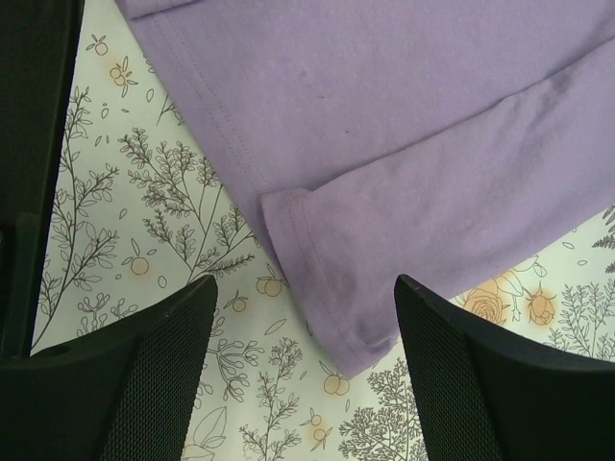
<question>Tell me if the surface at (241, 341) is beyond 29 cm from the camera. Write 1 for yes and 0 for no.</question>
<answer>0</answer>
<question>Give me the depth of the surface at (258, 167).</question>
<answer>19.8 cm</answer>
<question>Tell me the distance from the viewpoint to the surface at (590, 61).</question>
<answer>22.0 cm</answer>
